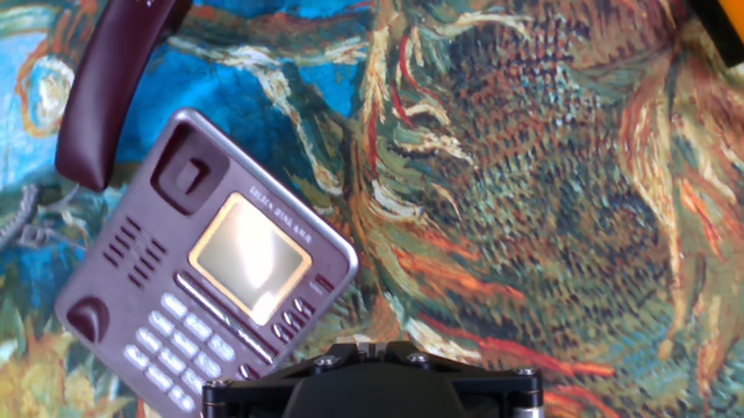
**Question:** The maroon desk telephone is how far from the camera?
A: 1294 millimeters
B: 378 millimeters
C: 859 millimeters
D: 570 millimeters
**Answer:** B

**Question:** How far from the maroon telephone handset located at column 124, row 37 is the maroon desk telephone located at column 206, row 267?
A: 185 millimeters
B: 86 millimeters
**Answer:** A

